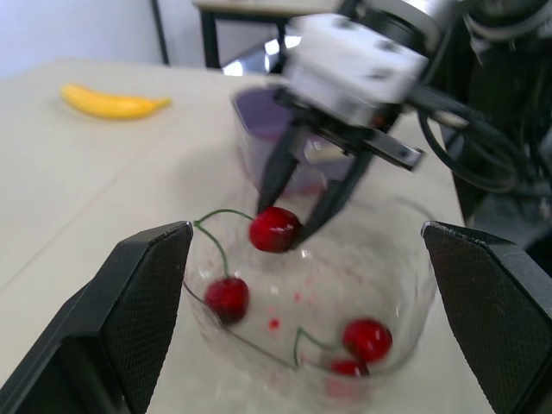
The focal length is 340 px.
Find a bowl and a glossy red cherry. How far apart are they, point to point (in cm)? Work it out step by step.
Bowl: pixel (363, 267), depth ≈ 30.4 cm
Glossy red cherry: pixel (366, 338), depth ≈ 22.9 cm
Offset in the image plane ≈ 3.8 cm
Depth offset = 30.4 - 22.9 = 7.5 cm
Straight-line distance = √(offset in the image plane² + depth offset²) = √(3.8² + 7.5²) = 8.4 cm
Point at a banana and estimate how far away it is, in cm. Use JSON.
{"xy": [97, 103], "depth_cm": 51.4}
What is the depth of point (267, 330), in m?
0.254
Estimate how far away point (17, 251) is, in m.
0.313
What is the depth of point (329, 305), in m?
0.273
